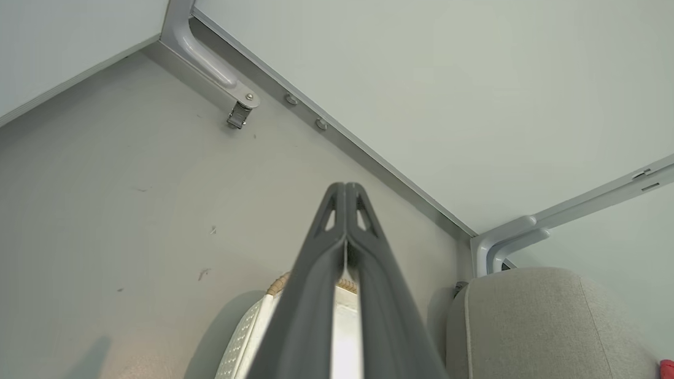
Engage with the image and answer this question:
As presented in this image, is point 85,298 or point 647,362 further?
point 647,362

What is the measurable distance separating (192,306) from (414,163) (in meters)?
0.61

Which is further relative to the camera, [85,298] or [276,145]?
[276,145]

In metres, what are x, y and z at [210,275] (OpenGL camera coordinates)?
(-0.215, -0.146, -0.500)

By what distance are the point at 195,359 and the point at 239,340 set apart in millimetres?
128

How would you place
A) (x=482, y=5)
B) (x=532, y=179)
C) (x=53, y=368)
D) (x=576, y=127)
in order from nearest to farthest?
(x=53, y=368) → (x=482, y=5) → (x=576, y=127) → (x=532, y=179)

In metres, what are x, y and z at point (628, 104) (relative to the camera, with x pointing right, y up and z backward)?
(0.578, 0.170, -0.569)

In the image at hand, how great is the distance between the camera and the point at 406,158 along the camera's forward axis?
81.0 centimetres

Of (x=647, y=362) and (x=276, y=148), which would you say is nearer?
(x=647, y=362)

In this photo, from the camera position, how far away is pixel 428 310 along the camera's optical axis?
2.473ft

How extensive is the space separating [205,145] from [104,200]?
0.22 metres

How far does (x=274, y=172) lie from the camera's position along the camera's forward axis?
0.70 metres

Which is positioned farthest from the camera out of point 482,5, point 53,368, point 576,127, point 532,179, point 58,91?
point 532,179

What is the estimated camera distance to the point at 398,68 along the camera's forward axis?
2.152 ft

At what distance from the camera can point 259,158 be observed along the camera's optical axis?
693 millimetres

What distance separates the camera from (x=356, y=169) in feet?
2.88

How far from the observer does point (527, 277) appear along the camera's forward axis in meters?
0.60

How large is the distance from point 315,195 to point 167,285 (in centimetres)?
37.3

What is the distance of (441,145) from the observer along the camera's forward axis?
2.471ft

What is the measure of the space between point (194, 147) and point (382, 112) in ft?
1.42

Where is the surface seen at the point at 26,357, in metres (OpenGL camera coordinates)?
(-0.371, -0.200, -0.326)

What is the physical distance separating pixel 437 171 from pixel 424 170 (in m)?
0.03

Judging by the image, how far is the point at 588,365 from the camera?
0.43 m
